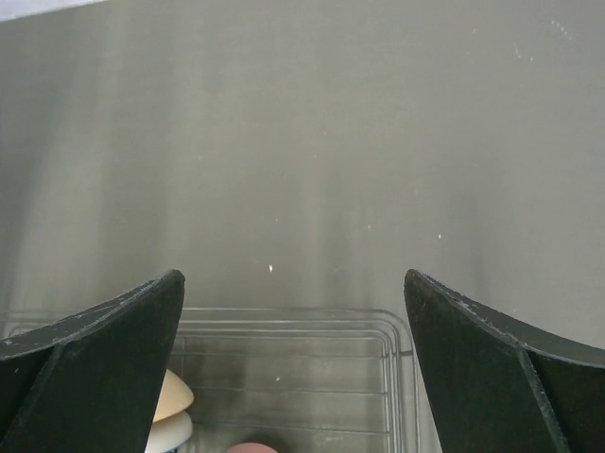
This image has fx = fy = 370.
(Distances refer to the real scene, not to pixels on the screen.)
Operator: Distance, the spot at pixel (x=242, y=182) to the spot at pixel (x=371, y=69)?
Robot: 19.3 cm.
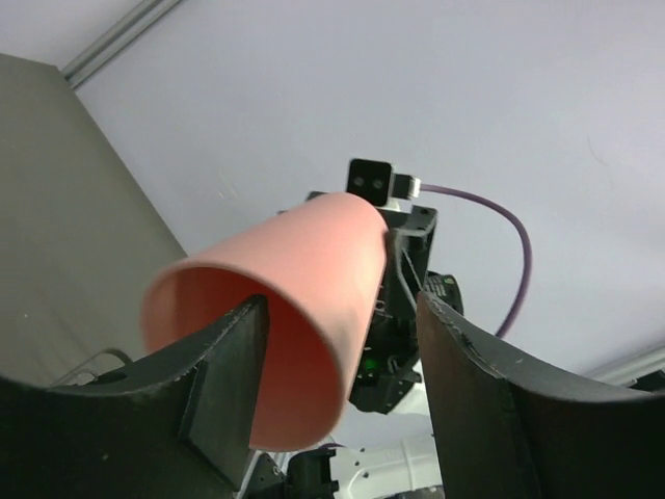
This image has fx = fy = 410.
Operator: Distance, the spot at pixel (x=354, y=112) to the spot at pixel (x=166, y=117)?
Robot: 35.7 cm.
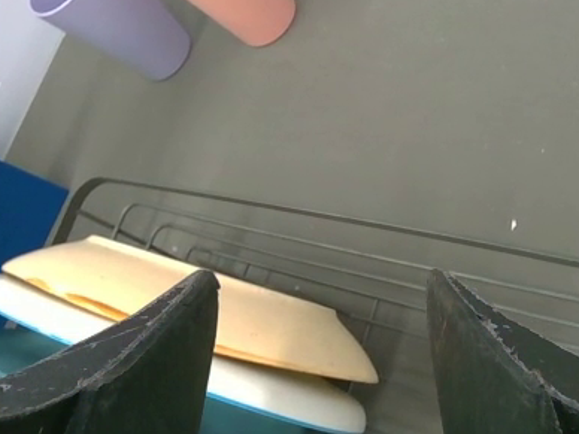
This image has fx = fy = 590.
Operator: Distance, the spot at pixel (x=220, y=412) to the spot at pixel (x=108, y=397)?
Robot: 17.8 cm.
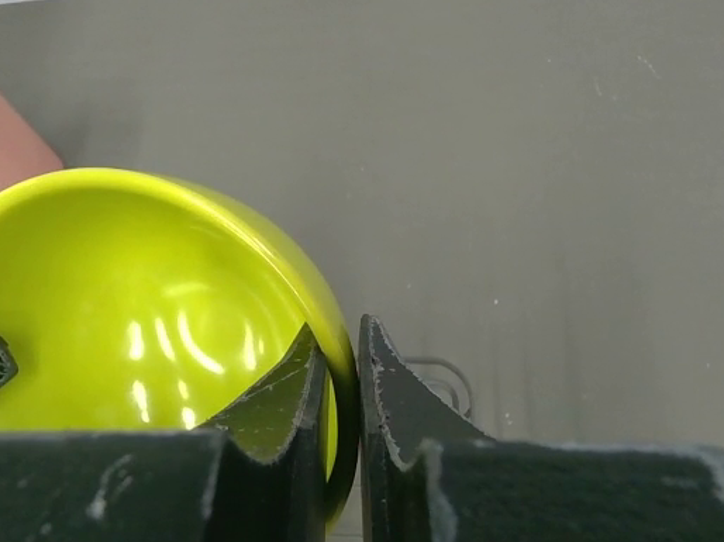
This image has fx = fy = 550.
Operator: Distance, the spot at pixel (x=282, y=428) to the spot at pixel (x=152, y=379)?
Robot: 10.7 cm.
